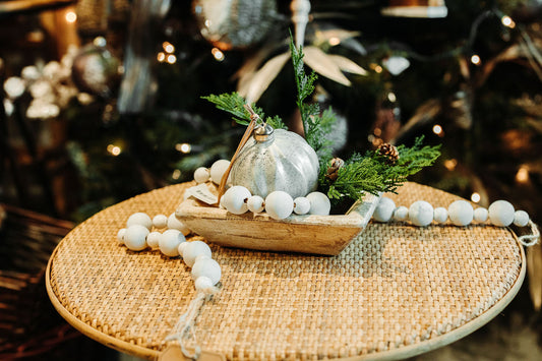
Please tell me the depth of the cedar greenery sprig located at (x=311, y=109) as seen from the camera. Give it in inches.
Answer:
33.8 inches
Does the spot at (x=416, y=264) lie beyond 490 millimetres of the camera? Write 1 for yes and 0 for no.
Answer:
1
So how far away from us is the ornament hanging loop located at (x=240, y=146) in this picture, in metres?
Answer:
0.803 metres
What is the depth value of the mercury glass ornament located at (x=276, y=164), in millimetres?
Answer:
779 millimetres
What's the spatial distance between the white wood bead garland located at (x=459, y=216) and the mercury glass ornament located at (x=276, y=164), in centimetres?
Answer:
24.5 centimetres
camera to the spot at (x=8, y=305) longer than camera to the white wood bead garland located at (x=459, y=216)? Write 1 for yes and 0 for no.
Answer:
1
